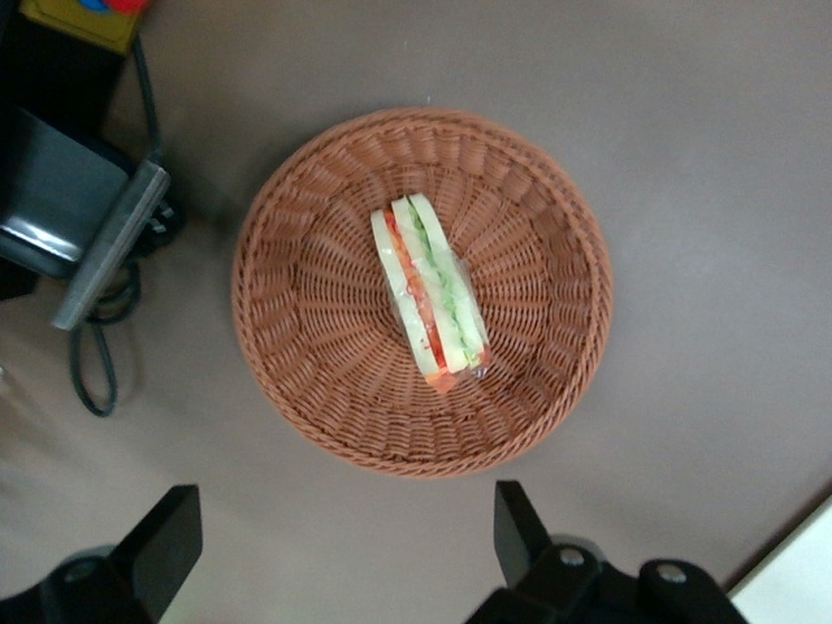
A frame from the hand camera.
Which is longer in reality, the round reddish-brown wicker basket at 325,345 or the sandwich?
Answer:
the round reddish-brown wicker basket
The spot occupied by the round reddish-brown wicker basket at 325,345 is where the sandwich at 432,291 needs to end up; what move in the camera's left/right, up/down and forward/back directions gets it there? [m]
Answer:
0.091m left / 0.041m down / 0.104m forward
